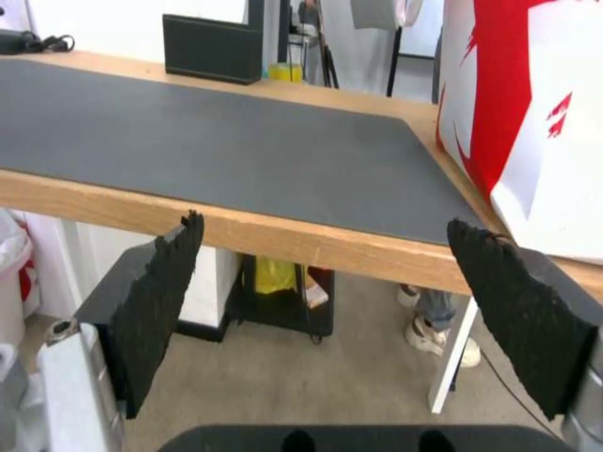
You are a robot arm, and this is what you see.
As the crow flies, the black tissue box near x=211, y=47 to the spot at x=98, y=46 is 17.4 inches.
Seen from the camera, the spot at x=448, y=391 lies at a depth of 44.1 inches.
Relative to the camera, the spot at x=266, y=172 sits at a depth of 11.8 inches.
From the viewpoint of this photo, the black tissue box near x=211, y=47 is 26.7 inches away.
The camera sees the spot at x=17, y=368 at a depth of 2.8 inches.
